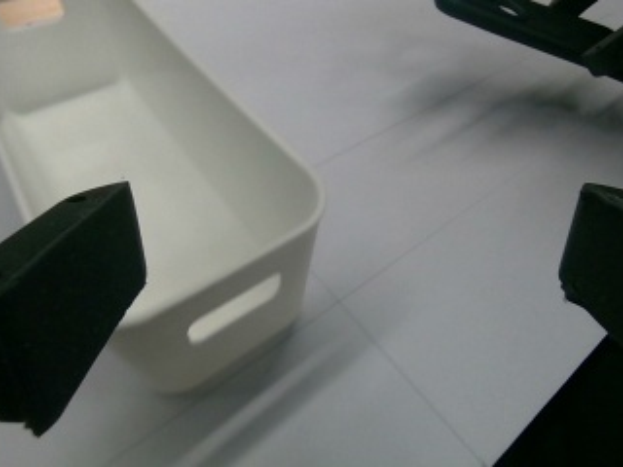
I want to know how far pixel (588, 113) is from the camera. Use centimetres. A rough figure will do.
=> about 36 cm
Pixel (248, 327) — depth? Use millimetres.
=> about 188 mm
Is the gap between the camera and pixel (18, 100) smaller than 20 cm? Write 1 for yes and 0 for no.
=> 0
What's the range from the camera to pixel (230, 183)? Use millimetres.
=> about 246 mm
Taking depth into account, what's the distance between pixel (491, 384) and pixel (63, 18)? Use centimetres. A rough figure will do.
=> about 36 cm
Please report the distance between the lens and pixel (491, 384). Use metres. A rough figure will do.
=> about 0.22 m
